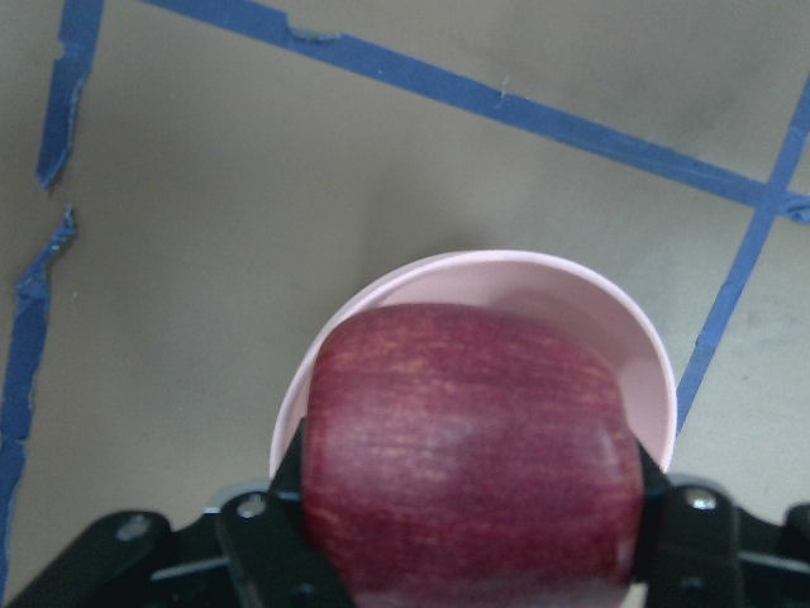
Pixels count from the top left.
Distance from the fingertips to the apple: 53 mm.
